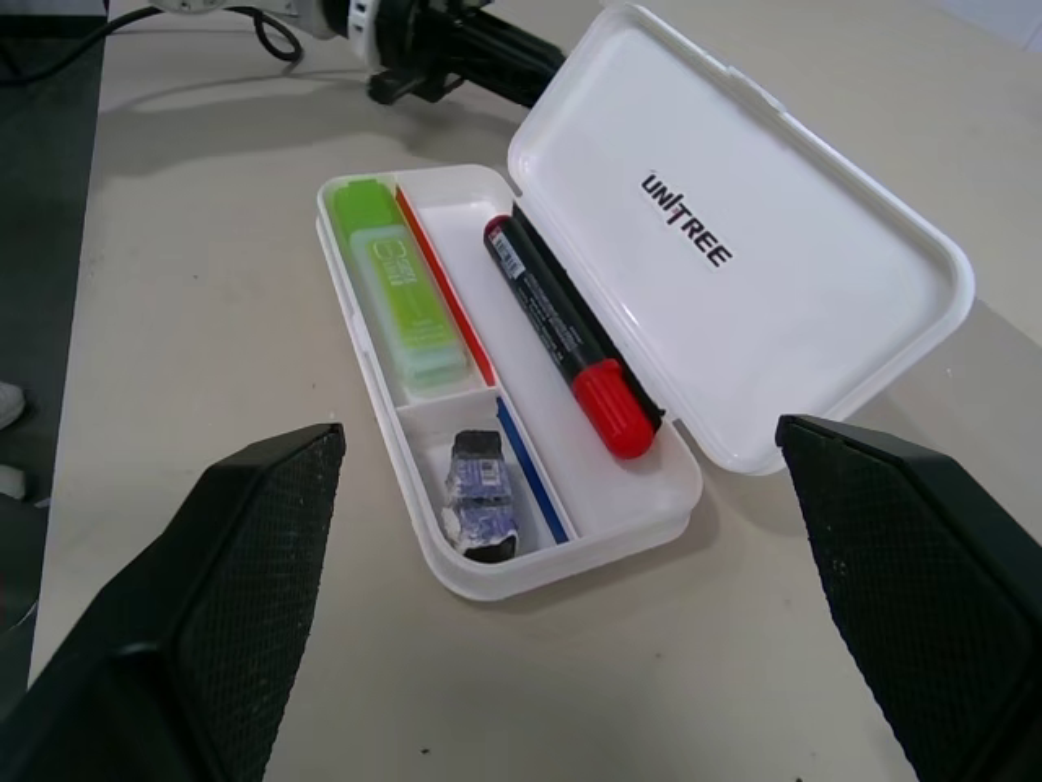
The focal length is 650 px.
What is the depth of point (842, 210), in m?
0.190
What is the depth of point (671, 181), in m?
0.235
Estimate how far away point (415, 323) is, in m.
0.232
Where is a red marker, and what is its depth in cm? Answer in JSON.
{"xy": [569, 338], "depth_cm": 23.5}
